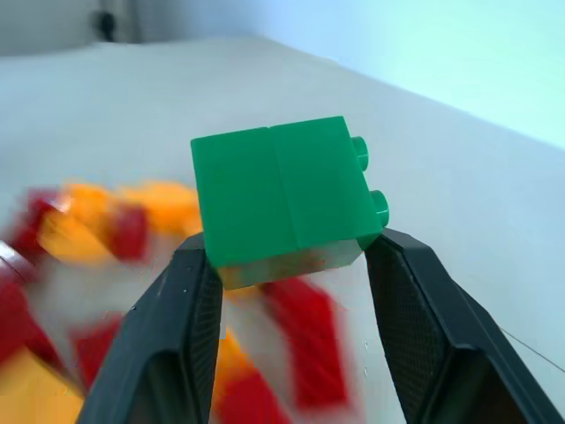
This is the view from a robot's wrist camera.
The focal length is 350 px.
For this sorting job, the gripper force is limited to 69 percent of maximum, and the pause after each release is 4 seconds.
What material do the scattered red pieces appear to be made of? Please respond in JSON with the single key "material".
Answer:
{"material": "plastic"}
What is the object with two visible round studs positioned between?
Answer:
The two black gripper fingers
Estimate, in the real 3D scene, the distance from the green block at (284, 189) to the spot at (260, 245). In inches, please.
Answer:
~0.6 inches
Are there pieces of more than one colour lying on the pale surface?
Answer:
Yes, there are pieces of more than one colour on the pale surface.
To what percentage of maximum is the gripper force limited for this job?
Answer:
The gripper force is limited to 69 percent of maximum.
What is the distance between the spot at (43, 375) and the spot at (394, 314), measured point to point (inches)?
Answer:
I'd say 6.1 inches.
